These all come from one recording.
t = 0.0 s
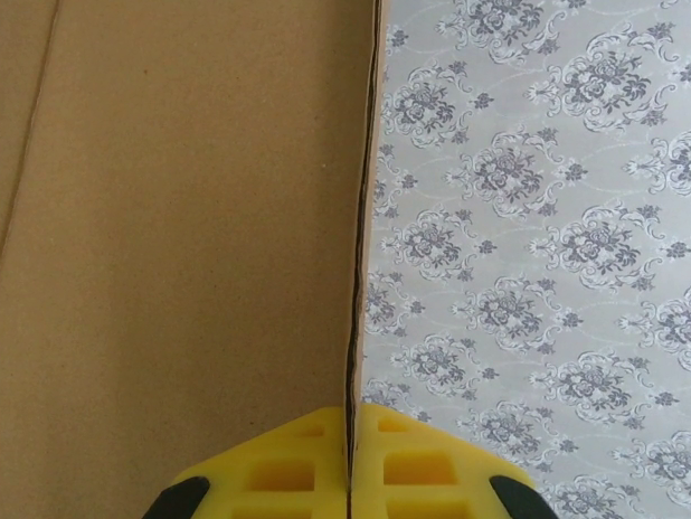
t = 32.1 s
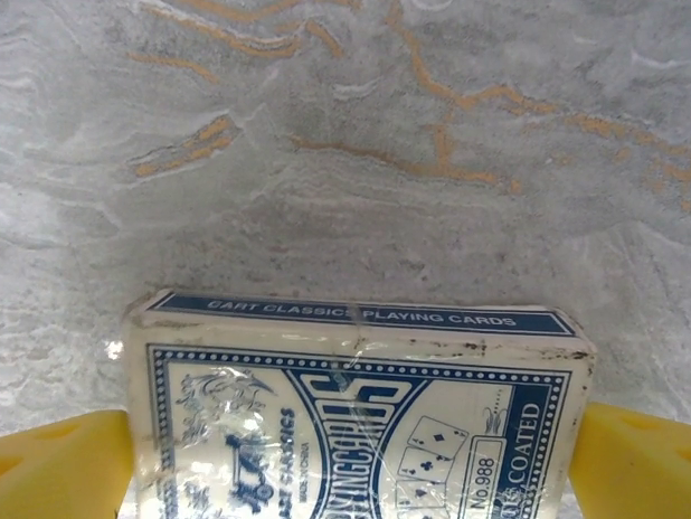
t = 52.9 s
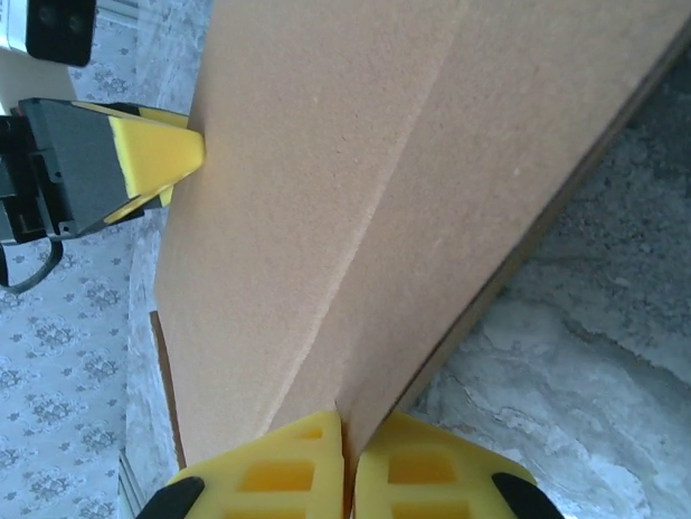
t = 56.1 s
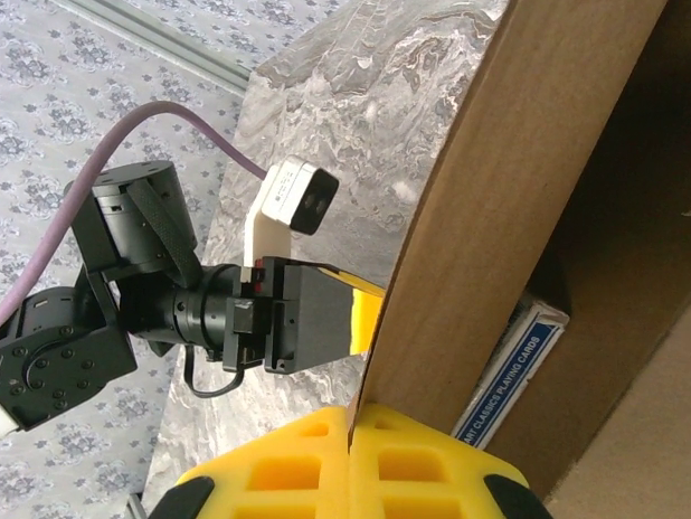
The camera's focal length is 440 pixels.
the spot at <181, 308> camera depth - 267 mm.
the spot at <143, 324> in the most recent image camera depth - 274 mm.
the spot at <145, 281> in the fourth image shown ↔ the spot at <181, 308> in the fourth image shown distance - 30 mm.
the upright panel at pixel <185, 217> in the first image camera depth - 159 mm.
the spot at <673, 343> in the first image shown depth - 318 mm.
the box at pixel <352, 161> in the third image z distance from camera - 114 mm.
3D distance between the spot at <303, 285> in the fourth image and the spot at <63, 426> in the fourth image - 613 mm.
